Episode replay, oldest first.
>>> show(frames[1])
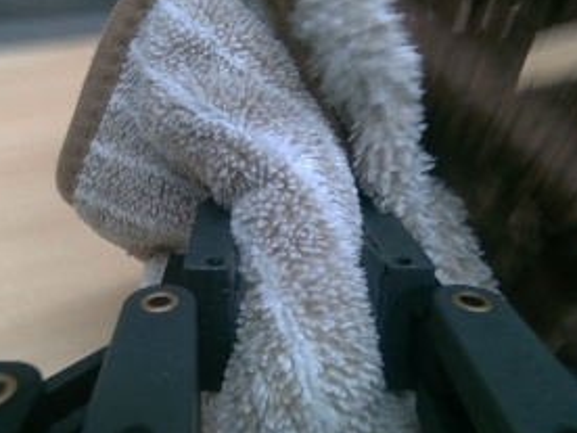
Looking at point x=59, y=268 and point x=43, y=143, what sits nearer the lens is point x=59, y=268.
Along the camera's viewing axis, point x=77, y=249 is 17.7cm out.
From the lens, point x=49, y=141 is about 21.0cm away.
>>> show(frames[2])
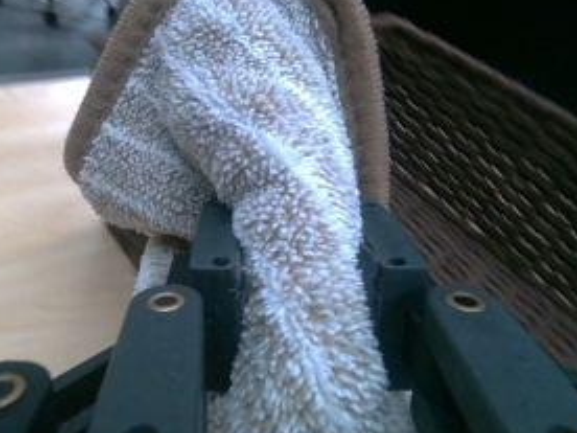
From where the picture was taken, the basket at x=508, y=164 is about 34.6cm away.
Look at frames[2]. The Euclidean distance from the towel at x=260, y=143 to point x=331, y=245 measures 2.4cm.
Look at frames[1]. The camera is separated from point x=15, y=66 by 24.1cm.
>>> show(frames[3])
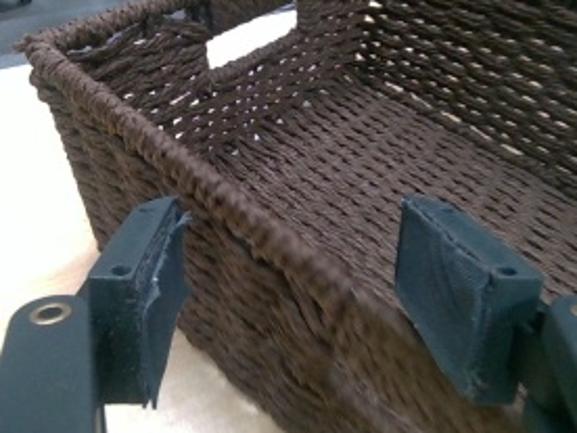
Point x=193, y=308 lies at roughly 19.4cm from the camera.
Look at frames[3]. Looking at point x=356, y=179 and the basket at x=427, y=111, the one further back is the basket at x=427, y=111.
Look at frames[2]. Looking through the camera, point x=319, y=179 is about 8.8cm away.
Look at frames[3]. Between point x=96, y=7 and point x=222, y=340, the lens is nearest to point x=222, y=340.
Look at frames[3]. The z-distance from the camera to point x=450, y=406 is 9.2cm.
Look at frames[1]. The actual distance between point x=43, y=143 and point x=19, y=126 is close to 1.7cm.
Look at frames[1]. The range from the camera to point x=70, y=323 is 15.8cm.
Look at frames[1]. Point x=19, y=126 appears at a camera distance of 21.2cm.
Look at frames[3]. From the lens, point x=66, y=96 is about 17.0cm away.
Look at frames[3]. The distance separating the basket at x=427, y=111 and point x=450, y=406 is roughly 29.4cm.
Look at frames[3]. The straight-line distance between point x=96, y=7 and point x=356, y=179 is 169.7cm.
